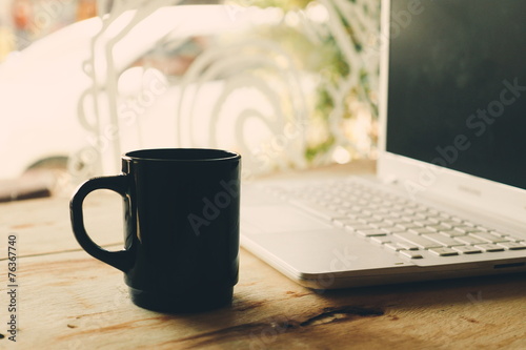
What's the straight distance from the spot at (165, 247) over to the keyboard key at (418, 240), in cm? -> ~21.5 centimetres.
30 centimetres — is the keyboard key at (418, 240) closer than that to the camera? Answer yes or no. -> No.
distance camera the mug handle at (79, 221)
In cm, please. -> ~58.4 centimetres.
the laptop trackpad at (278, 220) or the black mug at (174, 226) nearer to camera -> The black mug.
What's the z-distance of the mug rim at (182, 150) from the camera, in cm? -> ~64.6 centimetres.
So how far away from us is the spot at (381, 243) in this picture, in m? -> ~0.695 metres.
